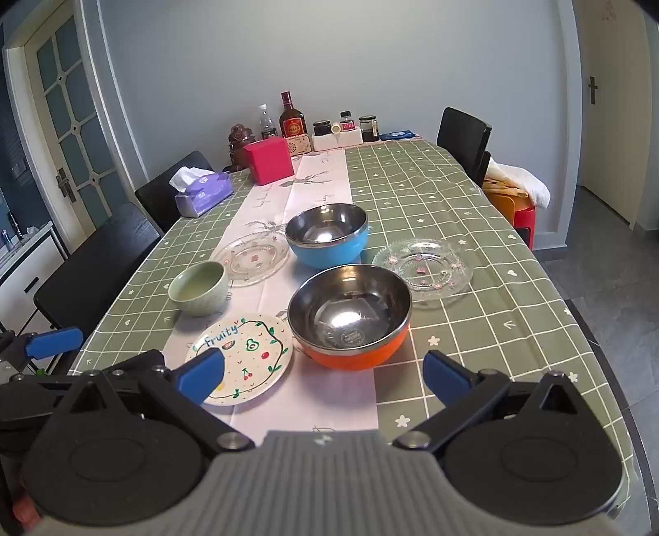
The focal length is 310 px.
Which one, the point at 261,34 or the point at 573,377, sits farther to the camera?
the point at 261,34

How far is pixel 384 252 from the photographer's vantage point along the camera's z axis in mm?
493

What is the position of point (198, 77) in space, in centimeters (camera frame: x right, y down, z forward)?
(-53.4, -84.3, 101.9)

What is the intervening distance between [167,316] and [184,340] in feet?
0.281

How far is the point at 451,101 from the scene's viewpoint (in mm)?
1049

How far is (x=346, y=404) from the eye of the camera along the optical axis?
0.299 metres

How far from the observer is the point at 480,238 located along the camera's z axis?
0.480 metres

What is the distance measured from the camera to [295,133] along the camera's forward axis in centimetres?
111.6

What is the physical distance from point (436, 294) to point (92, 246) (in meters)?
0.736

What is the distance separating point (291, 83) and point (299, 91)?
4.7 centimetres

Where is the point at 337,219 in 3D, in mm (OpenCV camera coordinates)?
(22, -98, 513)

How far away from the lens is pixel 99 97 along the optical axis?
3.290ft

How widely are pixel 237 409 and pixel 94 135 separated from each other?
1799mm

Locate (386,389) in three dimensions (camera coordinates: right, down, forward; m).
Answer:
(0.064, 0.117, 0.305)

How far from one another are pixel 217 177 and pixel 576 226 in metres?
2.240

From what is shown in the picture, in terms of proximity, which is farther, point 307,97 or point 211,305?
point 307,97

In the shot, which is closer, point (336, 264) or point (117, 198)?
point (336, 264)

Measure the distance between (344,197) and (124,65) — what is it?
4.203 feet

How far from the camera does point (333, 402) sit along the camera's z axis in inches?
11.99

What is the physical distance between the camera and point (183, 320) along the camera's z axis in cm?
45.9

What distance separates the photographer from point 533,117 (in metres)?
1.023

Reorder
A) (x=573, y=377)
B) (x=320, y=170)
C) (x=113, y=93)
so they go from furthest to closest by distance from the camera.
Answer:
1. (x=113, y=93)
2. (x=320, y=170)
3. (x=573, y=377)

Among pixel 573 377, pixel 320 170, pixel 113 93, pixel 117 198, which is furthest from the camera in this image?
pixel 117 198
